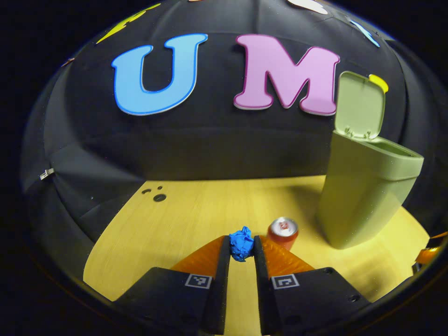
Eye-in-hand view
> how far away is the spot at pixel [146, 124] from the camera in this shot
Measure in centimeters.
43.9
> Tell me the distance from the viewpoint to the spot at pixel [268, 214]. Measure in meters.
0.411
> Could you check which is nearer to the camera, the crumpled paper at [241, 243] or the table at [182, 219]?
crumpled paper
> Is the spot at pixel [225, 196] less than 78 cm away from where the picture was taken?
yes
